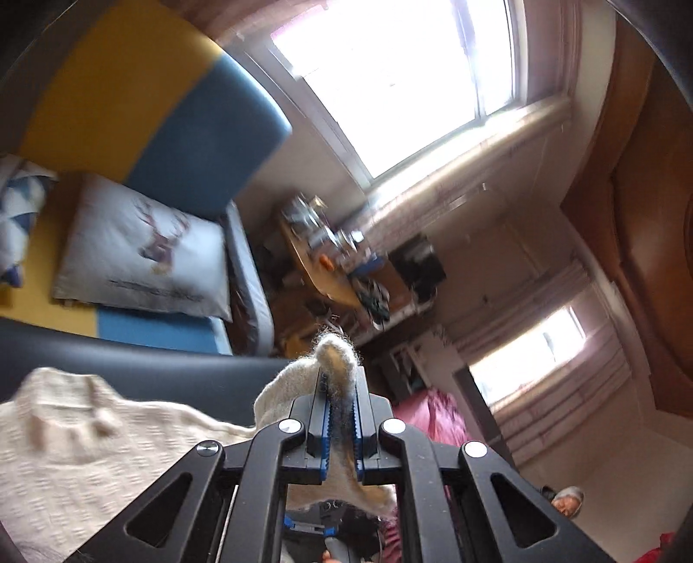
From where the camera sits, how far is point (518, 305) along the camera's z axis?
2448mm

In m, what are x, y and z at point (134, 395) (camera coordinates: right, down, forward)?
(-0.304, 0.138, 0.283)

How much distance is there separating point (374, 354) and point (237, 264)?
2243 mm

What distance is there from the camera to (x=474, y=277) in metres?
2.67

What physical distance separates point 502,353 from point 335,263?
226.6 centimetres

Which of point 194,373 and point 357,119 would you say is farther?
point 357,119

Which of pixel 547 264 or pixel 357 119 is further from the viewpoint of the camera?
pixel 547 264

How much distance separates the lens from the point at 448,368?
2.57 meters

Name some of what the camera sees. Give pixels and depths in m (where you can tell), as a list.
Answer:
- sweater (87, 459)
- counter (130, 360): 0.306 m

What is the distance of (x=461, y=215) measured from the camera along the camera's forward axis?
2.17 metres

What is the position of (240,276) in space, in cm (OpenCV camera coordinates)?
(-30.3, -7.7, 74.9)

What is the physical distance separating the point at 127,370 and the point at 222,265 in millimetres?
513

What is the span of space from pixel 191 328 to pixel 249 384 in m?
0.30

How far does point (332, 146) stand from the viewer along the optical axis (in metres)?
1.15

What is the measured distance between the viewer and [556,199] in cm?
208.2

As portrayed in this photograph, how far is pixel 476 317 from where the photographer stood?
263.2 cm

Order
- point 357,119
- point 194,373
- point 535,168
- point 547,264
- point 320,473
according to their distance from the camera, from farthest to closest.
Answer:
point 547,264 > point 535,168 > point 357,119 > point 194,373 > point 320,473

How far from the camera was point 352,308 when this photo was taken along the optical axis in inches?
56.50
